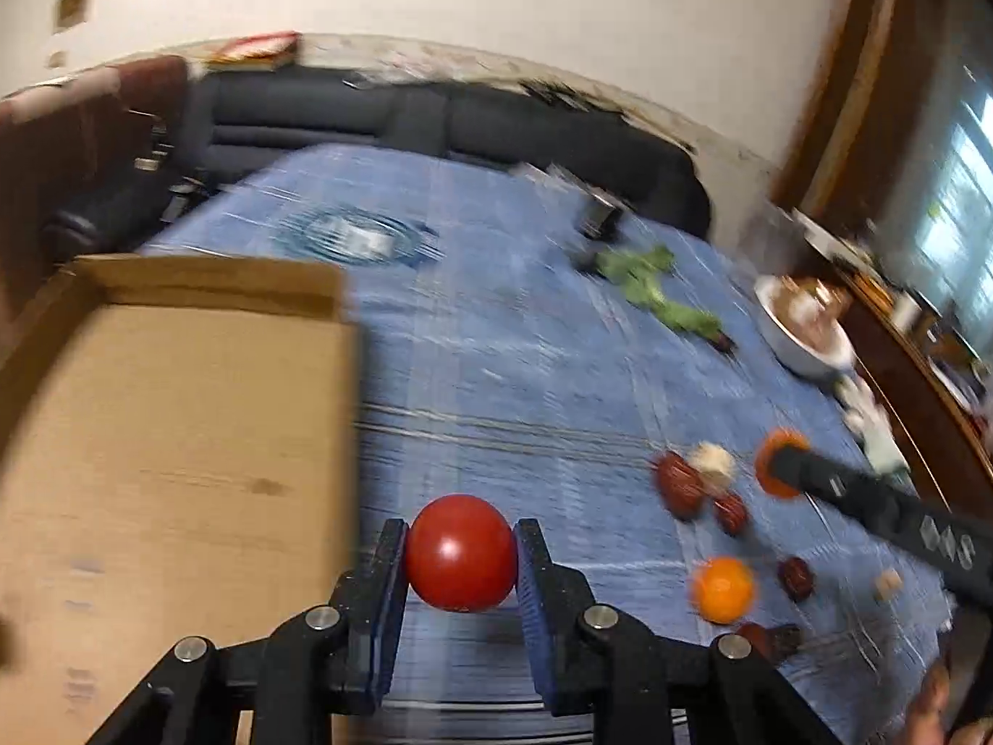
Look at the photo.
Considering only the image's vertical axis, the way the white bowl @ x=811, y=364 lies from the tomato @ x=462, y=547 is up.
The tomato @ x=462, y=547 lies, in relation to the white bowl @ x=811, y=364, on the left side of it in the image.
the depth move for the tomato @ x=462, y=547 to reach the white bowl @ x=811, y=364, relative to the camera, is farther
